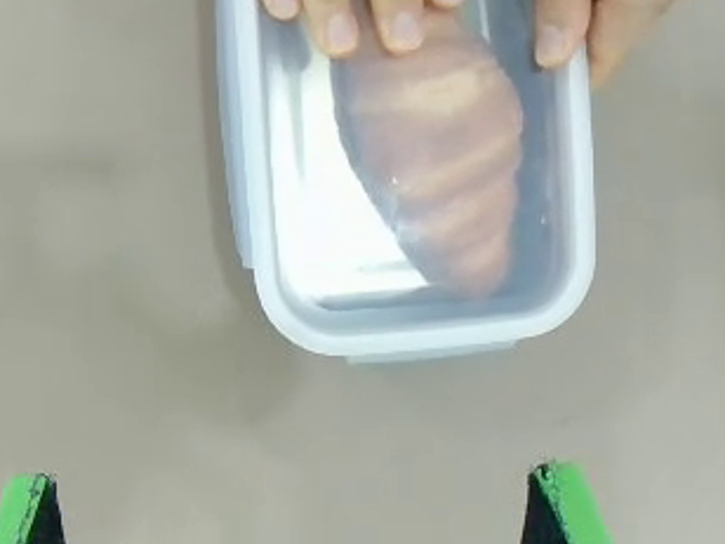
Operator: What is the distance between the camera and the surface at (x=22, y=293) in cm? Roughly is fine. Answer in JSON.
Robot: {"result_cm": 34}
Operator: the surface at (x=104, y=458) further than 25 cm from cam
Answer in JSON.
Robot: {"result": true}
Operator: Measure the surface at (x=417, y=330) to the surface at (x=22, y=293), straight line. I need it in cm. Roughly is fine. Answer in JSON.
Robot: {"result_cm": 17}
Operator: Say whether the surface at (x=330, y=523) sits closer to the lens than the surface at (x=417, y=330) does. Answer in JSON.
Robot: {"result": false}
